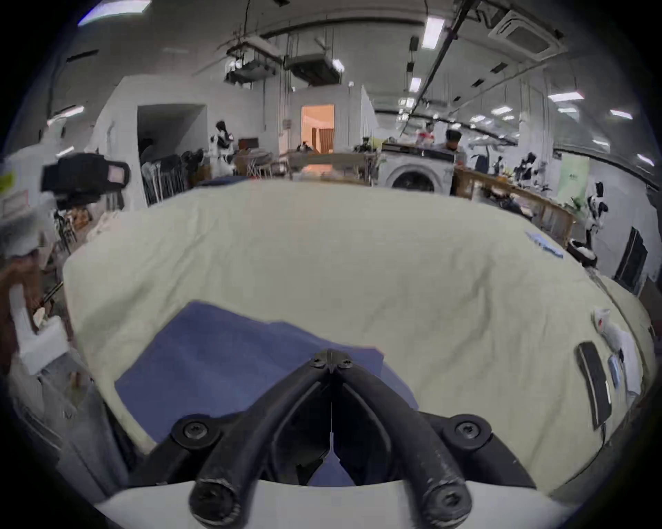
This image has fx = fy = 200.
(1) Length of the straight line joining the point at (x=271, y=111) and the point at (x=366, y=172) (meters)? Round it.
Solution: My estimate is 5.36 m.
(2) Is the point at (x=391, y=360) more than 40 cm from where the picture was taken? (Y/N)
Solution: N
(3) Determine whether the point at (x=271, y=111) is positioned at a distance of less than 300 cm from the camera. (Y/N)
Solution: N
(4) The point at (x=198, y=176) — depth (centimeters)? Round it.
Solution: The point at (x=198, y=176) sits about 368 cm away.
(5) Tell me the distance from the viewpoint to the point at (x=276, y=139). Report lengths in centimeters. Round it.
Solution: Close to 513 cm.
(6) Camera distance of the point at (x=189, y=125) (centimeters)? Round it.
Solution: Depth: 334 cm.
